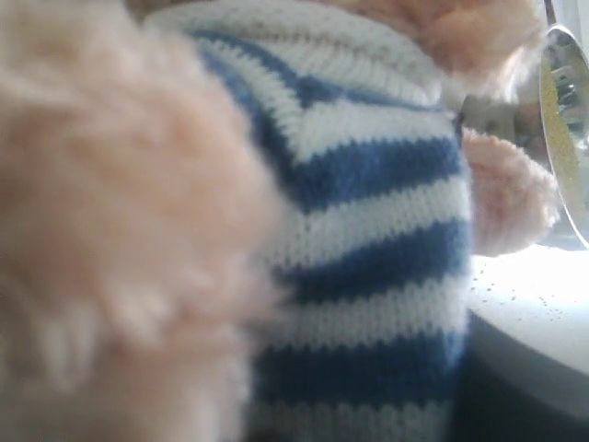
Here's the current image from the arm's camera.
(1) Depth estimate for pixel (571, 49), please. Tell me briefly.
Solution: Its depth is about 31.0 cm.
(2) Q: distance between pixel (585, 210) and pixel (572, 284)? Tell me briefly.
Solution: My estimate is 13.6 cm.
(3) Find the distance between pixel (571, 49) and pixel (511, 322). Tell me briefly.
Solution: Around 19.5 cm, point to point.
(4) I want to know how far pixel (573, 305) is from the camera. Tell me briefly.
Solution: That's 41.2 cm.
(5) Which has more distance from the camera: pixel (572, 284) or pixel (585, 210)? Tell me briefly.
Solution: It would be pixel (572, 284).
(6) How far is pixel (511, 319) to pixel (573, 305)? Tell me briefly.
Solution: That's roughly 12.2 cm.
